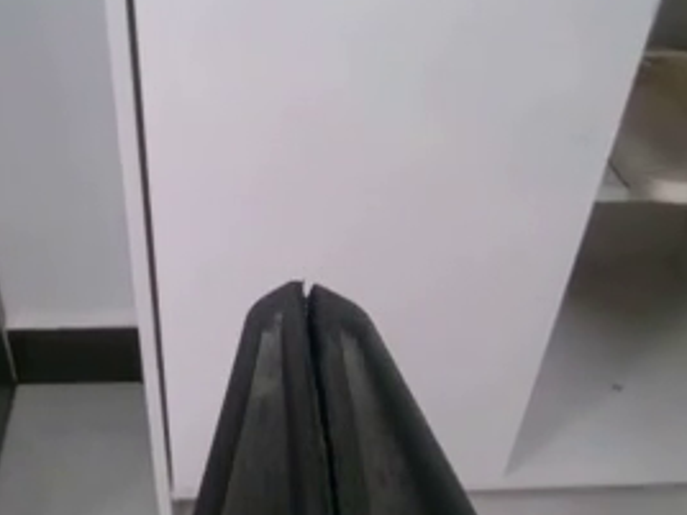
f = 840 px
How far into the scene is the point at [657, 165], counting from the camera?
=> 56.6cm
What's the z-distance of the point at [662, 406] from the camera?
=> 71.0cm
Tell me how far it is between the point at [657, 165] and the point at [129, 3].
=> 34.9cm
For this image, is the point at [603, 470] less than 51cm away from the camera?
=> no
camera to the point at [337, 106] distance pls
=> 43.7cm
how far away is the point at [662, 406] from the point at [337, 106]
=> 42.9cm
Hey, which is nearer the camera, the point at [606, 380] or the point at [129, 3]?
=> the point at [129, 3]
